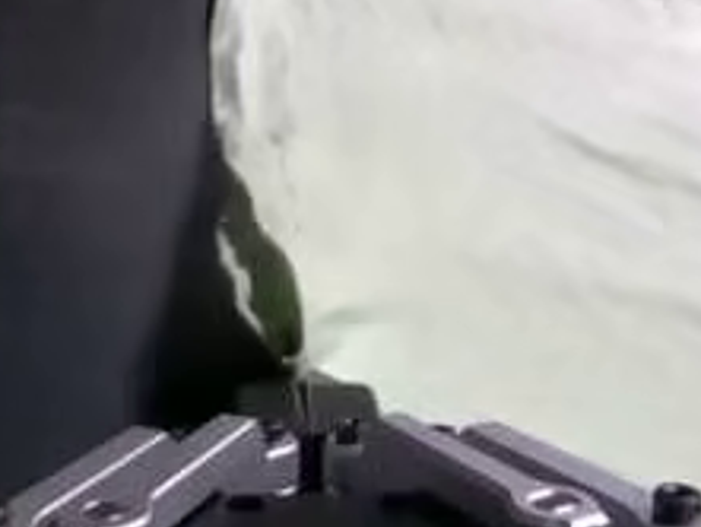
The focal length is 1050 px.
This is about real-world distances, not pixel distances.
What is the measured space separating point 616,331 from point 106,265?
157 mm

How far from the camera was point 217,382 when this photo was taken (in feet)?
0.871

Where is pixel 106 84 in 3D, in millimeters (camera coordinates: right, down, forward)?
(-84, -61, 348)

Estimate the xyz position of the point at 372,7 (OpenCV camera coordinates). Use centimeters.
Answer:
(0.9, -11.3, 45.4)

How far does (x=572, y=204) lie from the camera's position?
377mm

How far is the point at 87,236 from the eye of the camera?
288mm

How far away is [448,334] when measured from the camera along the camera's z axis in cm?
30.6

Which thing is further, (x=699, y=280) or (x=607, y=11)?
(x=607, y=11)

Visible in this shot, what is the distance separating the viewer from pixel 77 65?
35.1 centimetres

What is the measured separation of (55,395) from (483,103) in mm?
231

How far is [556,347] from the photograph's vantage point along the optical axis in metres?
0.315

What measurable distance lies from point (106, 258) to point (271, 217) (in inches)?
1.97

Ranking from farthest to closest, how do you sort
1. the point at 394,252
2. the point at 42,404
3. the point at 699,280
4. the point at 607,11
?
the point at 607,11, the point at 699,280, the point at 394,252, the point at 42,404

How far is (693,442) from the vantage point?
0.308m

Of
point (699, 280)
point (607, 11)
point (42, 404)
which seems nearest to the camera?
point (42, 404)

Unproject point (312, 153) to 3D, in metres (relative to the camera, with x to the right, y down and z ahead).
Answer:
(-0.014, -0.038, 0.355)

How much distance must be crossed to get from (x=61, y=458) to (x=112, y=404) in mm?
20

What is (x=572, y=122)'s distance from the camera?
425 mm

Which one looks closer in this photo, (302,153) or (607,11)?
(302,153)

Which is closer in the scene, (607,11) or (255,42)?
(255,42)

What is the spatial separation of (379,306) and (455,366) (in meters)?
0.027

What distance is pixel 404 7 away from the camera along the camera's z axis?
0.463 metres

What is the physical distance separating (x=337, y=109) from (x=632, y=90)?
0.157 meters
